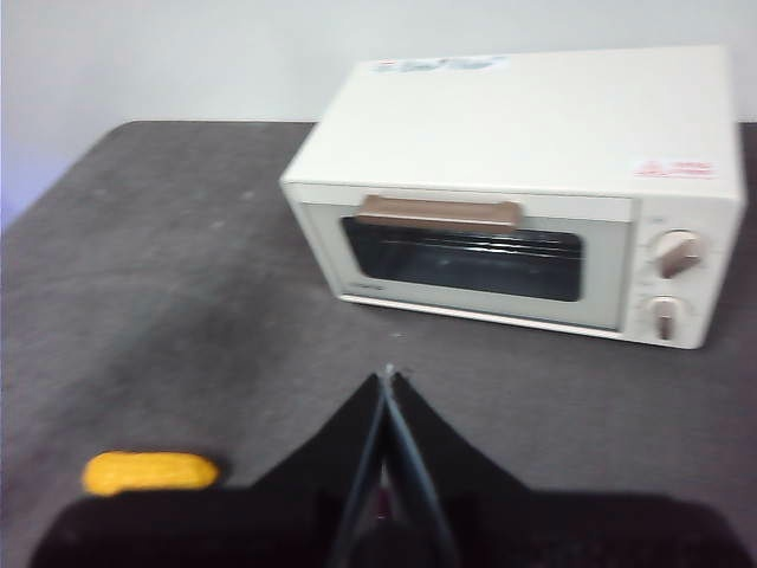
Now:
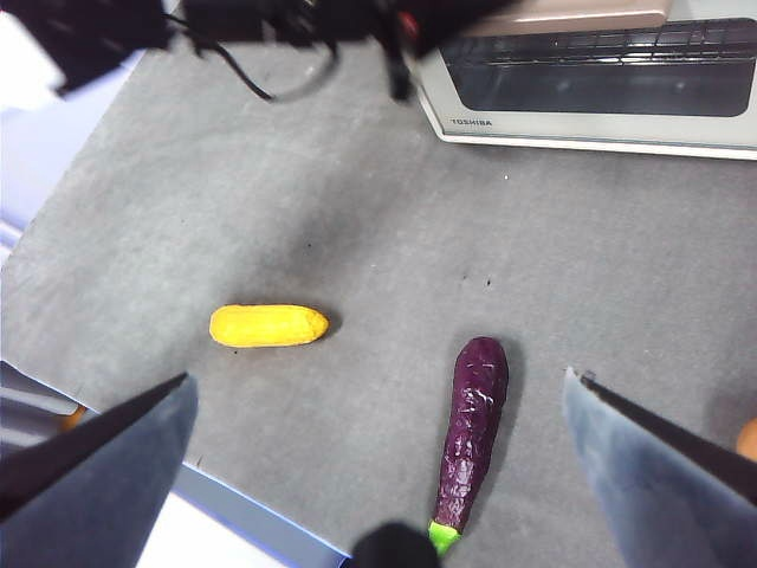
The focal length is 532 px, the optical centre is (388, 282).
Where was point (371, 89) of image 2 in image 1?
[277, 247]
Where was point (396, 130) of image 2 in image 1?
[299, 285]
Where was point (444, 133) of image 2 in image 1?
[341, 293]
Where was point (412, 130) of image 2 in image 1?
[312, 288]
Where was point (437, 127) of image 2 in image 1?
[335, 287]
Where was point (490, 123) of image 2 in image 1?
[382, 289]
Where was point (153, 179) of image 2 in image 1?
[37, 314]
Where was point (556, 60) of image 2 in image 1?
[436, 243]
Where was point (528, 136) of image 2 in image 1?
[415, 302]
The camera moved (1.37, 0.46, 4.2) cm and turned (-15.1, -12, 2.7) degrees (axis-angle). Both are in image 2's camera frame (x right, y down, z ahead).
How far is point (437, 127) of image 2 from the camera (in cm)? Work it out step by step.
Same point in image 1: (335, 287)
Lens distortion: small
With the camera's turn undone = (335, 287) rotated by (15.1, 12, -2.7) degrees = (444, 143)
Parallax in y = 143 − 127 = 16 px
Pixels from centre = 143 − 282 = -139 px
Depth = (focal length × move down − pixels from centre × move ahead) ÷ parallax = (532 × 0.46 − (-139) × 4.2) ÷ 16 = (244.72 − (-583.8)) ÷ 16 = 828.52 ÷ 16 = 51.8 cm
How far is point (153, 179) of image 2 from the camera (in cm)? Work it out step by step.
Same point in image 1: (37, 314)
Lens distortion: small
With the camera's turn undone = (37, 314) rotated by (15.1, 12, -2.7) degrees = (174, 189)
Parallax in x = 174 − 153 = 21 px
Pixels from centre = 174 − 388 = -214 px
Depth = (focal length × move right − pixels from centre × move ahead) ÷ parallax = (532 × 1.37 − (-214) × 4.2) ÷ 21 = (728.84 − (-898.8)) ÷ 21 = 1627.64 ÷ 21 = 77.5 cm
